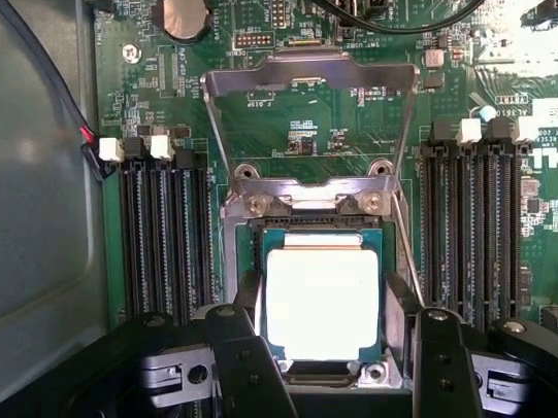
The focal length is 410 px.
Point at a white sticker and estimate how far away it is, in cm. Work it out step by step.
Location: (551, 109)
Opposite edges: (549, 98), (549, 127)
Size in the image = 127 − 98 = 29 px
Physical size ≈ 1.2 cm
Distance = focal length × physical size ÷ size in the image = 410 × 1.2 ÷ 29 = 17.0 cm
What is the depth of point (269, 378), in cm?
7.7
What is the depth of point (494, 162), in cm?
16.0
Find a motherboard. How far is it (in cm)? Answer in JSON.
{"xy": [534, 55], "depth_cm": 16.1}
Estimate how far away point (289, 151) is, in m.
0.17
